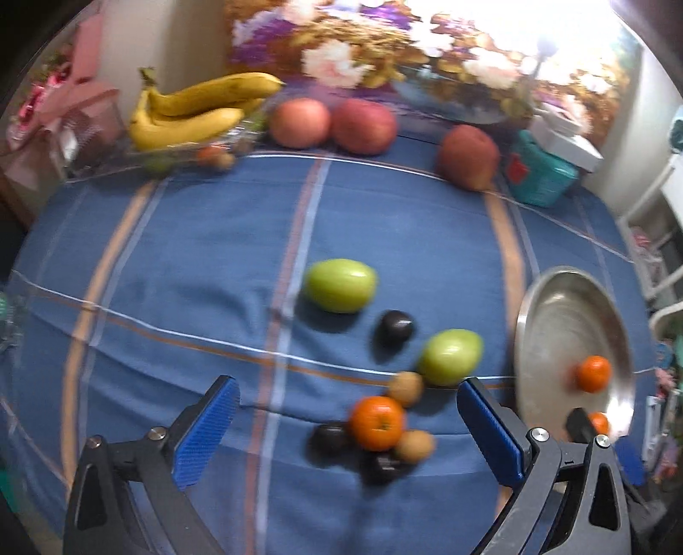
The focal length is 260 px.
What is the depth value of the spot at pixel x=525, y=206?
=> Approximately 27.3 centimetres
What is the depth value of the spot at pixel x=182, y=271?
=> Approximately 20.1 centimetres
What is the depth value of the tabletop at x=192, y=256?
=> Approximately 20.7 centimetres
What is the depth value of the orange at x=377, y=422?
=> Approximately 14.5 centimetres
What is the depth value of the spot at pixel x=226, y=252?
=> Approximately 21.1 centimetres
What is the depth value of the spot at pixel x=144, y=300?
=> Approximately 18.7 centimetres
